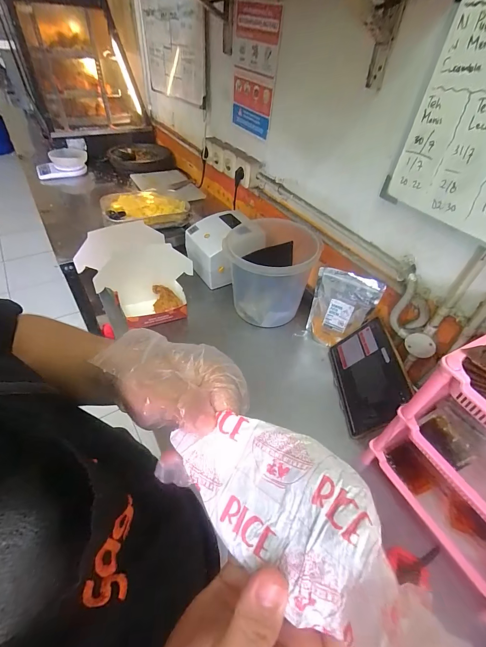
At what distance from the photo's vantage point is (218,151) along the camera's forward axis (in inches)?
40.38

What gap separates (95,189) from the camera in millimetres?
1341

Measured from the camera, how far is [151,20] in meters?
1.165

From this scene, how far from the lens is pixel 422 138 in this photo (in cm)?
53.0

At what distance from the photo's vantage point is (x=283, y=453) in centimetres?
17.8

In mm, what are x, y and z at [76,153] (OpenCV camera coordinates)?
(-740, -754, 1328)

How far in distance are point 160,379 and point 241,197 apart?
3.247ft

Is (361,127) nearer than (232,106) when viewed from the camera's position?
Yes

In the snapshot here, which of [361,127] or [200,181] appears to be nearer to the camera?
[361,127]

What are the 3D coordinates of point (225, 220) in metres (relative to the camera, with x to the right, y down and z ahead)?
(-0.057, -0.344, 0.996)

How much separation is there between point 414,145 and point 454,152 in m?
0.072

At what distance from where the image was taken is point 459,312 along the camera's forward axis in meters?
0.594

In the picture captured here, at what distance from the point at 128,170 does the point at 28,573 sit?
5.119 ft

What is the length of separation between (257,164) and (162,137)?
0.763 metres

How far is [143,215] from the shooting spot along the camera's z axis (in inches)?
39.35

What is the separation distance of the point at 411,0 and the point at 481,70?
16.8 centimetres

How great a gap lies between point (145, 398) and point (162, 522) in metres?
0.164

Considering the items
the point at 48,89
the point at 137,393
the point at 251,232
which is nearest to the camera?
the point at 137,393

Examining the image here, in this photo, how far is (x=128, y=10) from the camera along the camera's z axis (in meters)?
1.285

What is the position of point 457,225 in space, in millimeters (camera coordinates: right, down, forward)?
(379, -174, 530)

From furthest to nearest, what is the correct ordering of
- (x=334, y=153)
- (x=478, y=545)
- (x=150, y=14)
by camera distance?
(x=150, y=14) → (x=334, y=153) → (x=478, y=545)

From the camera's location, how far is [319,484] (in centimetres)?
15.8

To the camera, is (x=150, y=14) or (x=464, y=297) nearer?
(x=464, y=297)
